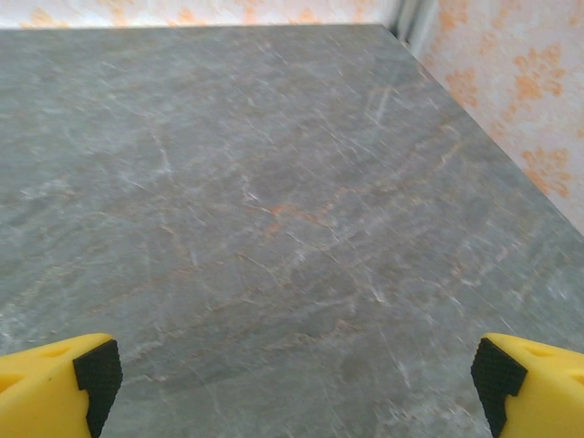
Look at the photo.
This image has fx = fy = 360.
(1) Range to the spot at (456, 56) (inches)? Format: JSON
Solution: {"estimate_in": 16.4}
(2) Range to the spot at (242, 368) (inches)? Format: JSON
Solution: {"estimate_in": 6.6}
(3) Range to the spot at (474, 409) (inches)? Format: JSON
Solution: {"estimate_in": 6.7}
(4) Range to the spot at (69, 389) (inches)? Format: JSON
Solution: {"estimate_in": 2.9}
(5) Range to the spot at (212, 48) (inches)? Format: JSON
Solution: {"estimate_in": 13.8}
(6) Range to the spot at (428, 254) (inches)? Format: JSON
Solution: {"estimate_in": 8.9}
